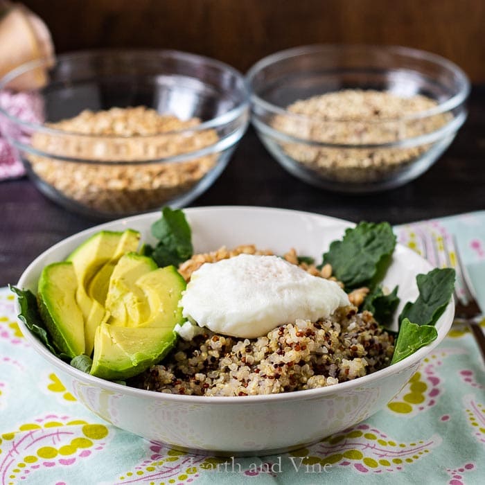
depth from camera for the glass bowl at (356, 113) 0.767 metres
depth of the sliced green avocado at (87, 271) 0.542 metres
For this image, determine the depth of the grain bowl meal at (218, 355). 0.491 metres
Distance of pixel (436, 142) from the lens? 0.737 metres
What is the depth value of the poached egg? 0.497 metres
Is the white ceramic bowl at (246, 411) less than 0.64 metres from the camera? yes
What distance separates pixel (338, 78) from the camera? 0.861 metres
What depth would a depth sensor at the camera report for pixel (130, 353)? 0.480 metres
